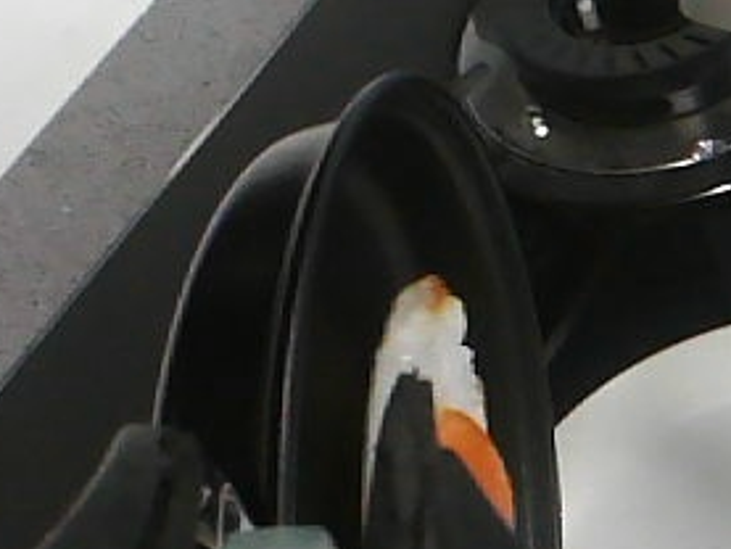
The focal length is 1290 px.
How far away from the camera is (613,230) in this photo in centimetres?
47.2

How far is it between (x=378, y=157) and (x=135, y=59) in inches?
17.74

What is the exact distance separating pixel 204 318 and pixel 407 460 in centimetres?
4.5

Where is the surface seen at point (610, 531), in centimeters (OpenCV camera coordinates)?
(6.2, 6.5, 33.5)

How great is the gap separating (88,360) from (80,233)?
7.7 centimetres

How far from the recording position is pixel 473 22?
531mm

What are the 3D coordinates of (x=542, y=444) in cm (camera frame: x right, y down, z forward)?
(3.8, 3.6, 28.0)

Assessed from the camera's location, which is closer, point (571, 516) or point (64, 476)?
point (571, 516)

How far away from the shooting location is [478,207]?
256mm

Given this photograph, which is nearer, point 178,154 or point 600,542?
point 600,542

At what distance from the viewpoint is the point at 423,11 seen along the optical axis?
58.8cm

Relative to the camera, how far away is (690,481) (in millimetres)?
336

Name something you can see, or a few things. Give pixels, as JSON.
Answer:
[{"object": "egg", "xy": [442, 423]}]

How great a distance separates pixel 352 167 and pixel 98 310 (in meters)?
0.355

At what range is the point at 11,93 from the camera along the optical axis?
613 mm

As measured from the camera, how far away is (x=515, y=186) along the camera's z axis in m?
0.487

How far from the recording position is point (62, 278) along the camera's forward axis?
57.5cm
